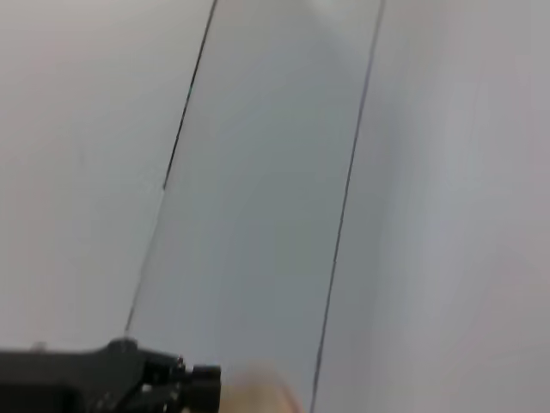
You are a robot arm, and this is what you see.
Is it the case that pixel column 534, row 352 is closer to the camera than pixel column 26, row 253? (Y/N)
Y

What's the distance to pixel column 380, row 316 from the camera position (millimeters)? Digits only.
647

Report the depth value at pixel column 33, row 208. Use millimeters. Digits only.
789

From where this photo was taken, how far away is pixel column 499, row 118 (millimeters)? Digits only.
636

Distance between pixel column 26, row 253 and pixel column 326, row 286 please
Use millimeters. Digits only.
451

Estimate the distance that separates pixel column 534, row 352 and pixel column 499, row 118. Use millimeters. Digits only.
274

